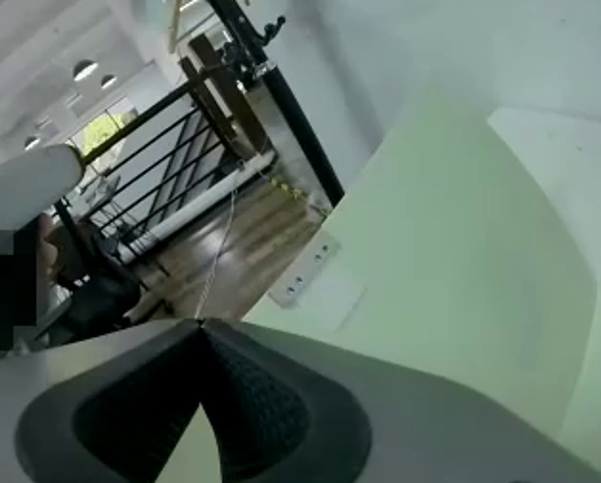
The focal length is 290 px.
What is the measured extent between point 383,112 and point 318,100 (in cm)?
31.1

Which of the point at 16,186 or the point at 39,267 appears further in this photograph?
the point at 39,267

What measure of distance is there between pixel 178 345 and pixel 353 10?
723 millimetres

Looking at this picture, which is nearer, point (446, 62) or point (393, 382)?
point (393, 382)

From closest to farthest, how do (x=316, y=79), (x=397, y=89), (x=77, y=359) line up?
(x=77, y=359) → (x=397, y=89) → (x=316, y=79)

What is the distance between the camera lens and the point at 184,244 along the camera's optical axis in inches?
85.92

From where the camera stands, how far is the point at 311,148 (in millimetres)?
730

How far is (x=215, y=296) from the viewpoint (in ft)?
5.488

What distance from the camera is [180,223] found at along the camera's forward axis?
2330 millimetres

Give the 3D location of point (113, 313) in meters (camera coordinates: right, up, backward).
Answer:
(-0.838, -0.378, -1.179)

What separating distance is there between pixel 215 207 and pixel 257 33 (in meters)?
1.953

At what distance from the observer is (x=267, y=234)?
1.870 metres

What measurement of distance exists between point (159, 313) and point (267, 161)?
4.972 ft

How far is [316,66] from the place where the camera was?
82.4 cm

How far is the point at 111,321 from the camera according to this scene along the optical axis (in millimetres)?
1183

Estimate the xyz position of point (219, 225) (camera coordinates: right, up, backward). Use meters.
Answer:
(-0.610, 0.114, -2.165)

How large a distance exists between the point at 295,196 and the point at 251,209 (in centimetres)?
35.2

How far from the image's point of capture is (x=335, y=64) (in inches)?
29.44

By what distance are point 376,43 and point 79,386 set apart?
74.2 centimetres

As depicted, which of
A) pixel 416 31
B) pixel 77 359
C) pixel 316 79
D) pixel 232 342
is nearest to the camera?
pixel 77 359

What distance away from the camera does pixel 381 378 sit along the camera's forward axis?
8.3 cm

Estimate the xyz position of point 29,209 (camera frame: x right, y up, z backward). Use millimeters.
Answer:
(-113, 8, -88)

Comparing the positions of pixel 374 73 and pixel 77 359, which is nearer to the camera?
pixel 77 359
